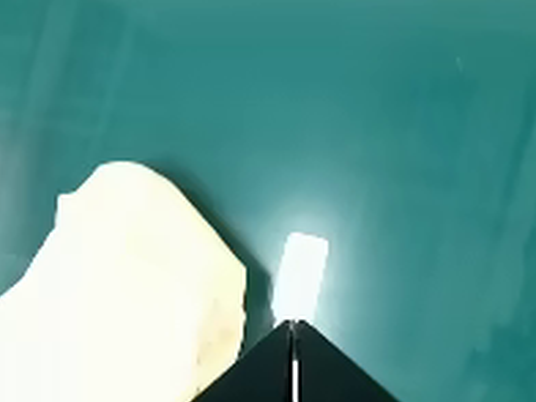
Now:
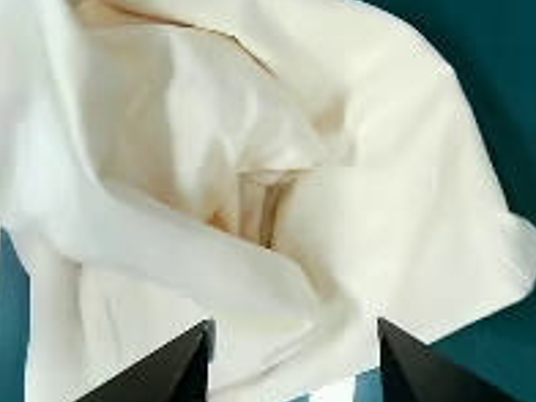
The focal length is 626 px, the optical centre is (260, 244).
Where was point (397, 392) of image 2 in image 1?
on the gripper
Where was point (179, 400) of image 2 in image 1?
on the gripper
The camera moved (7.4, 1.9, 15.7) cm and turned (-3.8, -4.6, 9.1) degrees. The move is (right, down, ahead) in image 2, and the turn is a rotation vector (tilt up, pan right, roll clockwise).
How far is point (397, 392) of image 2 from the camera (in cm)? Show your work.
Match in image 1: it moves with the camera, so can't triangulate
Estimated depth: about 14.3 cm
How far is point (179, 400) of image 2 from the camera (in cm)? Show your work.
Match in image 1: it moves with the camera, so can't triangulate
Estimated depth: about 13.4 cm
